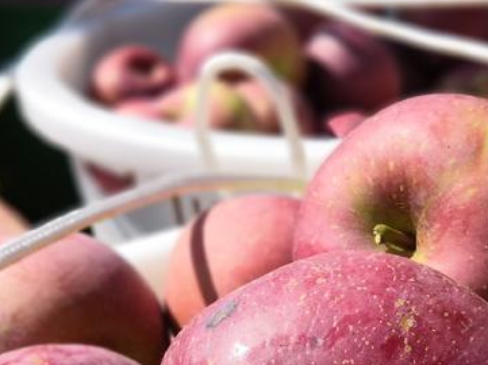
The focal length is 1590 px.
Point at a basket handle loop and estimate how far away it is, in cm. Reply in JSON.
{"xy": [268, 87], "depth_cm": 67.0}
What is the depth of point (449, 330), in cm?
46.9
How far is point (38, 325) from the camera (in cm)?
58.6
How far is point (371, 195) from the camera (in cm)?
54.8
